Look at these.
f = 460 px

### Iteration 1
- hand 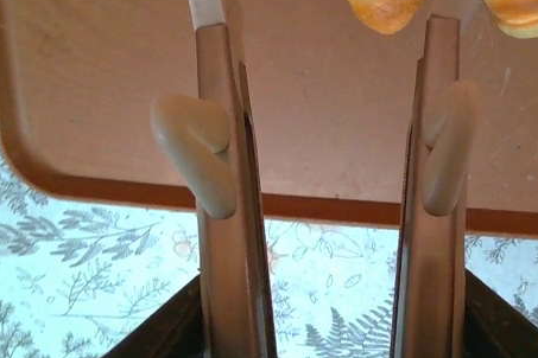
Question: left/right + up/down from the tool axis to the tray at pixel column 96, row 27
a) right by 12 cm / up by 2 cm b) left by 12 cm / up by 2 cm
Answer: b


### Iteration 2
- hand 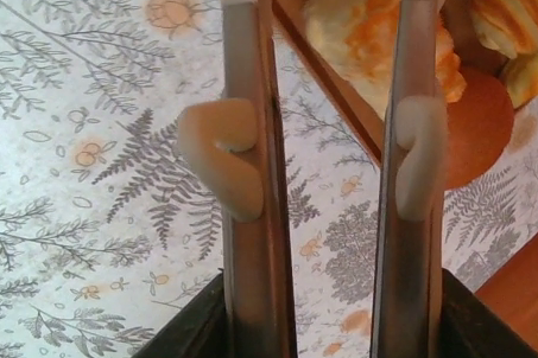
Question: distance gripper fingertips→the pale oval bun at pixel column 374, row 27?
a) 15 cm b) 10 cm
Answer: a

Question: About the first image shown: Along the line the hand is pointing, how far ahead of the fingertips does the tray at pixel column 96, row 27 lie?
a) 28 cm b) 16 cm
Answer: b


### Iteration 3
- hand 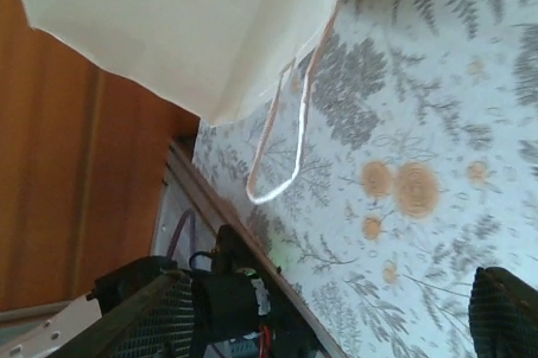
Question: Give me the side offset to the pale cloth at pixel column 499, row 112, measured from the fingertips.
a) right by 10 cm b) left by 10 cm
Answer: a

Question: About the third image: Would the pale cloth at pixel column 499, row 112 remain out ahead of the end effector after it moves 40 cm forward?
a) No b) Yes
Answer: a

